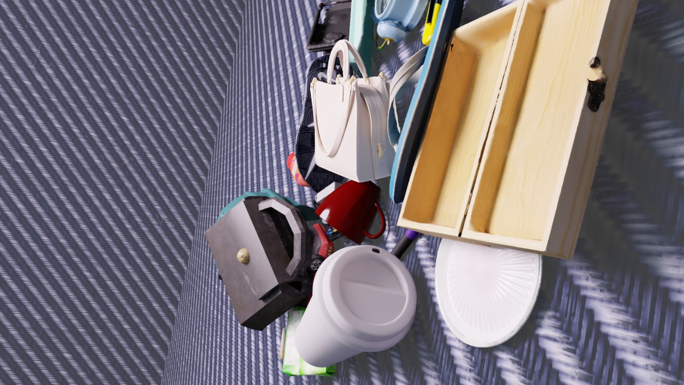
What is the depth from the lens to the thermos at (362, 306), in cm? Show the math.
Opposite edges: (301, 318), (414, 317)
Real size across the line of sight: about 15.3 cm
Size in the image = sqrt((414 - 301)^2 + (318 - 317)^2) = 113 px
Focal length: about 490 px
Depth = focal length * real size / size in the image = 490 * 15.3 / 113 = 66.3 cm
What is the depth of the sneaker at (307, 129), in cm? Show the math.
Opposite edges: (309, 65), (324, 188)
Real size across the line of sight: about 23.4 cm
Size in the image = sqrt((324 - 309)^2 + (188 - 65)^2) = 124 px
Depth = focal length * real size / size in the image = 490 * 23.4 / 124 = 92.5 cm
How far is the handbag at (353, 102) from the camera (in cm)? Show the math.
Opposite edges: (348, 41), (356, 182)
Real size across the line of sight: about 21.7 cm
Size in the image = sqrt((356 - 348)^2 + (182 - 41)^2) = 141 px
Depth = focal length * real size / size in the image = 490 * 21.7 / 141 = 75.4 cm
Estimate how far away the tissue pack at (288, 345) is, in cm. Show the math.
Opposite edges: (302, 308), (302, 375)
Real size across the line of sight: about 11.1 cm
Size in the image = 375 - 308 = 67 px
Depth = focal length * real size / size in the image = 490 * 11.1 / 67 = 81.2 cm
